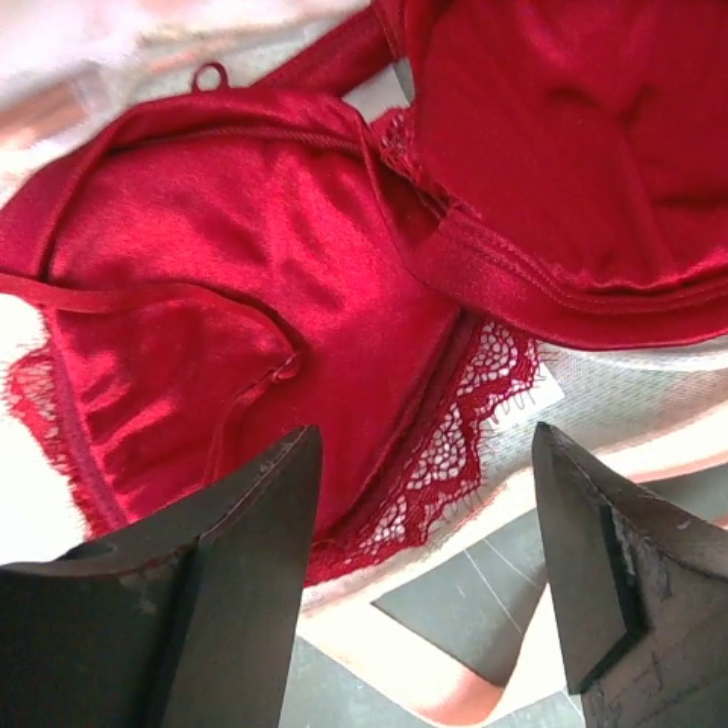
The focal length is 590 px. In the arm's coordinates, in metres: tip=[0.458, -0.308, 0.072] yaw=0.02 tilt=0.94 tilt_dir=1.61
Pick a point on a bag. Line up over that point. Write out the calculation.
Bag: at (687, 408)
Spot straight below the gripper: (428, 436)
Offset right in the picture ≈ 0.070 m
Offset up in the picture ≈ 0.008 m
Picture right, in the arm's axes = (cos(yaw), sin(yaw)) = (cos(0.02), sin(0.02)) = (1.000, 0.020)
Picture up, in the arm's axes = (-sin(yaw), cos(yaw)) = (-0.020, 1.000)
Move = offset right × picture right + offset up × picture up = 0.070 × (1.000, 0.020) + 0.008 × (-0.020, 1.000) = (0.070, 0.009) m
New position = tip + move = (0.458, -0.308) + (0.070, 0.009) = (0.528, -0.299) m
Distance to move = √(0.070² + 0.009²) = 0.071 m
Lined up before moving (within 0.02 m)? 0.071 ≥ 0.02, so no
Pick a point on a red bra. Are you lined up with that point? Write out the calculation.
Red bra: at (252, 264)
Spot straight below the gripper: (428, 436)
Offset right in the picture ≈ -0.050 m
Offset up in the picture ≈ 0.050 m
Picture right, in the arm's axes = (cos(yaw), sin(yaw)) = (cos(0.02), sin(0.02)) = (1.000, 0.020)
Picture up, in the arm's axes = (-sin(yaw), cos(yaw)) = (-0.020, 1.000)
Move = offset right × picture right + offset up × picture up = -0.050 × (1.000, 0.020) + 0.050 × (-0.020, 1.000) = (-0.051, 0.049) m
New position = tip + move = (0.458, -0.308) + (-0.051, 0.049) = (0.407, -0.259) m
Distance to move = √((-0.051)² + 0.049²) = 0.071 m
Lined up (within 0.02 m)? 0.071 ≥ 0.02, so no
